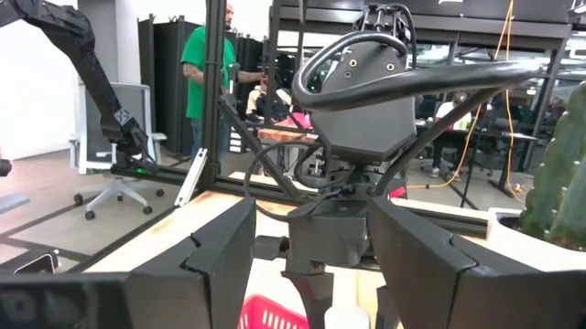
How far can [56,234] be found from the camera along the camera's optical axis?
2.12 meters

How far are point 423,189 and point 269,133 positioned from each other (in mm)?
2193

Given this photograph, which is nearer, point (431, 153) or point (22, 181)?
point (22, 181)

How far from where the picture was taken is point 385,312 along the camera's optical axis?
0.758ft

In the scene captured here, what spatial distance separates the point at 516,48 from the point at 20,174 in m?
5.99

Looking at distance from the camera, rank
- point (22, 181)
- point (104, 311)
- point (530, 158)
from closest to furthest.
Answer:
1. point (104, 311)
2. point (22, 181)
3. point (530, 158)

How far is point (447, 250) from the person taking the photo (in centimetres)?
6.8

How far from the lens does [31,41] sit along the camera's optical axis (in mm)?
3458

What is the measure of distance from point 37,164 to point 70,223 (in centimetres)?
184.3

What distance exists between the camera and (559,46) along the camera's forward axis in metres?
3.62

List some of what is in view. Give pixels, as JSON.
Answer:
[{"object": "green shirt", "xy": [195, 47]}]

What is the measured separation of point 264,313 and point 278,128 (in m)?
1.90

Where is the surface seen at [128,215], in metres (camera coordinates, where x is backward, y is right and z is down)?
(-2.510, -1.372, 0.442)

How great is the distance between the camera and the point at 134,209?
2.62 meters

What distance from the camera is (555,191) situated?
334 mm

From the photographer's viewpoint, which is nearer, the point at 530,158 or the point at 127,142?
the point at 127,142

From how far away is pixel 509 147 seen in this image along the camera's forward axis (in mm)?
3501

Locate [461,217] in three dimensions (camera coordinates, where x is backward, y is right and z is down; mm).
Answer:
(-697, 401, 129)
